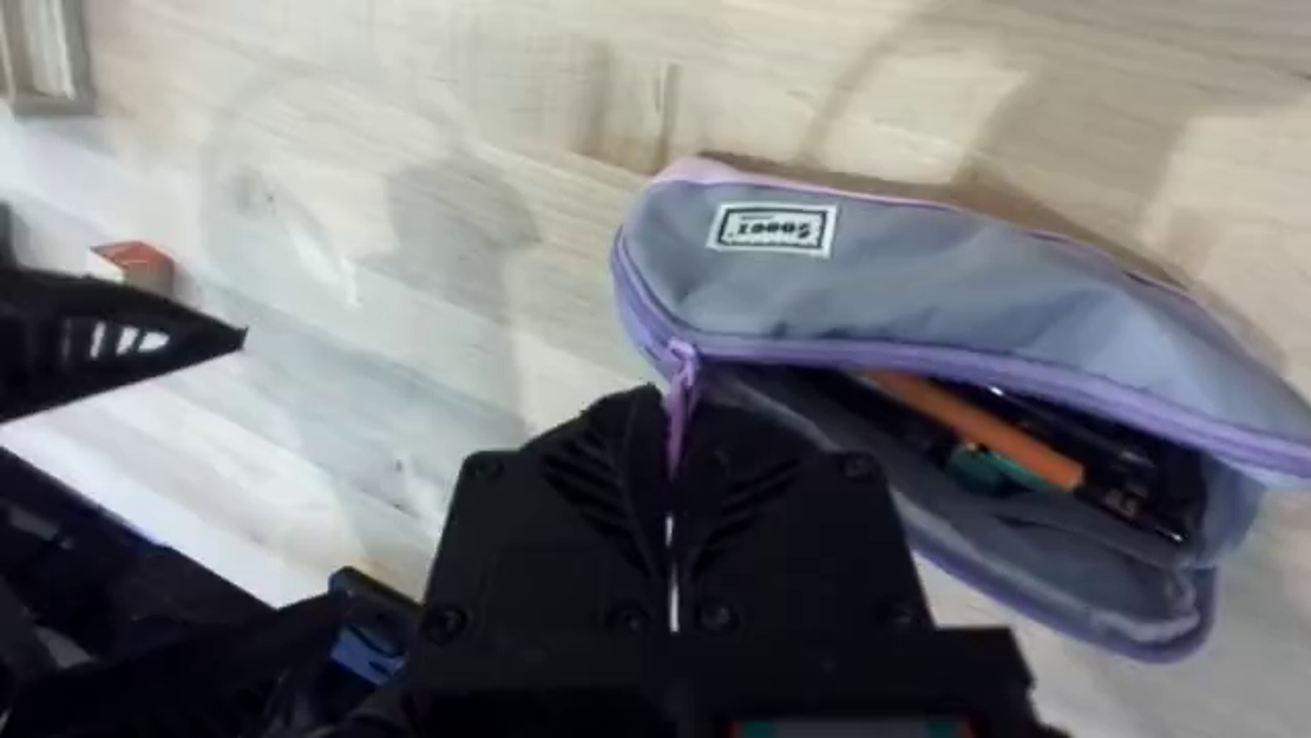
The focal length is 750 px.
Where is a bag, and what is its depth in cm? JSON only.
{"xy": [789, 277], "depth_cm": 22.8}
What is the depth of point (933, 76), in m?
0.27
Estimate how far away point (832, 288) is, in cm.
22.4
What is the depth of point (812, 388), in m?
0.25
